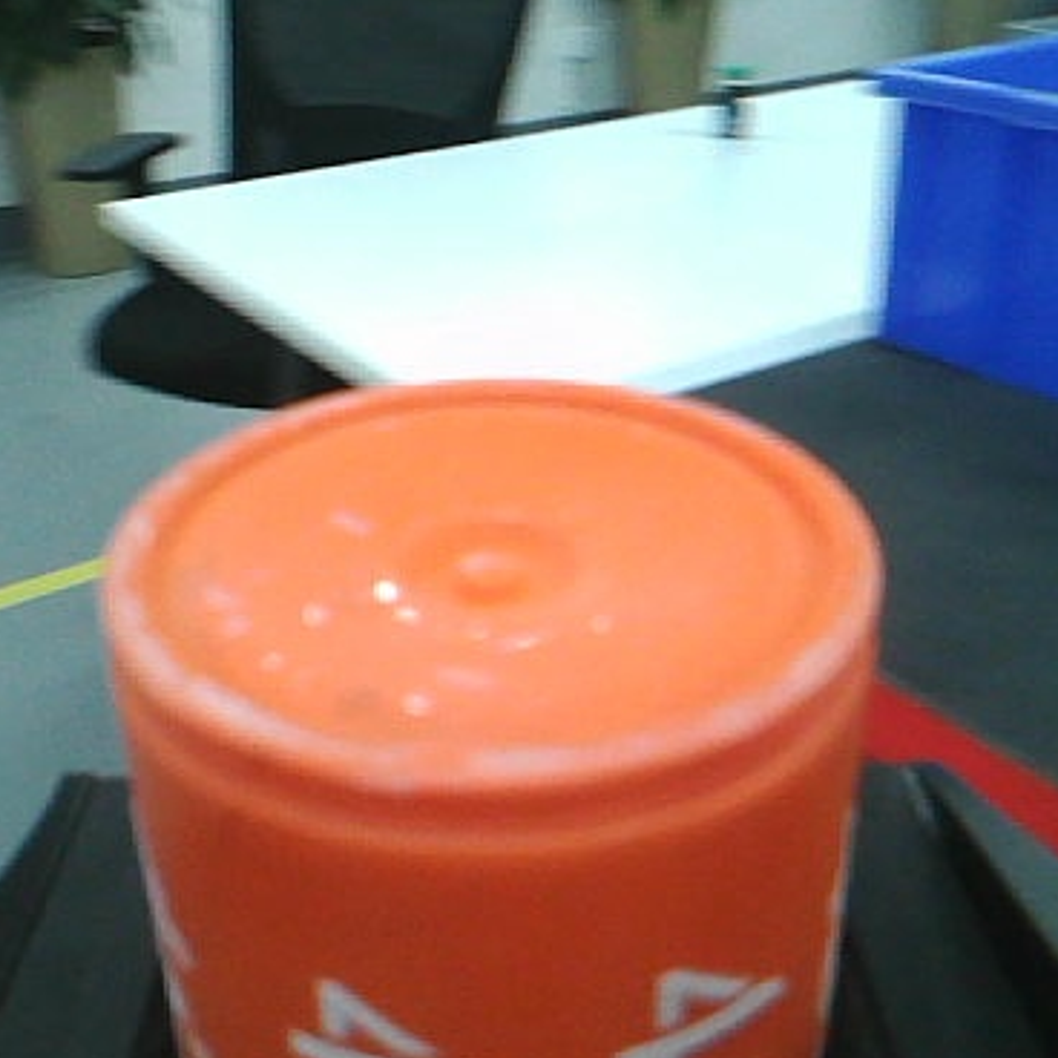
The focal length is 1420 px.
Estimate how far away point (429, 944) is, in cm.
7.3
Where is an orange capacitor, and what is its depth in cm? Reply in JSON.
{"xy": [490, 786], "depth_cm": 7.0}
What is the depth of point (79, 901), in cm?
9.5
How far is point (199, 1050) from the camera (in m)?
0.078
